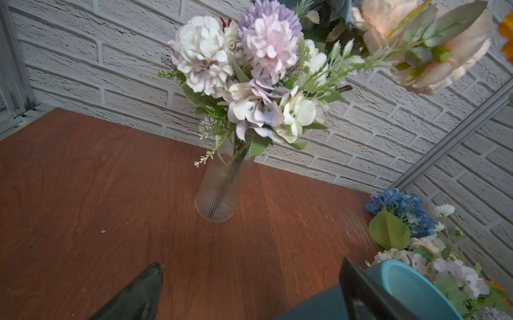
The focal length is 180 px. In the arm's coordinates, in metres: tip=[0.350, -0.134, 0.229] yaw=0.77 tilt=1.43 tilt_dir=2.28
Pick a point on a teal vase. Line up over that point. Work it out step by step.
Teal vase: pixel (402, 288)
Spot straight below the gripper: below the image
Gap right in the image ≈ 0.150 m
Gap up in the image ≈ 0.021 m
Image right, in the arm's axes = (cos(yaw), sin(yaw)) = (cos(0.77), sin(0.77)) = (0.718, 0.696)
Image up, in the arm's axes = (-sin(yaw), cos(yaw)) = (-0.696, 0.718)
Move = gap right × image right + gap up × image up = 0.150 × (0.718, 0.696) + 0.021 × (-0.696, 0.718) = (0.093, 0.119) m
Target = tip + move = (0.350, -0.134) + (0.093, 0.119) = (0.443, -0.015) m
Distance to move = √(0.093² + 0.119²) = 0.151 m
Lined up before moving (within 0.02 m)? 0.151 ≥ 0.02, so no
